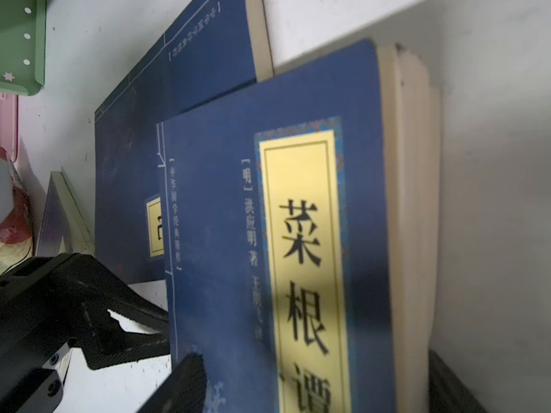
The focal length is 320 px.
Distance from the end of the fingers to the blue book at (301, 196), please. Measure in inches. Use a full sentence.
Measured from the fingertips, the blue book at (301, 196) is 1.9 in away.
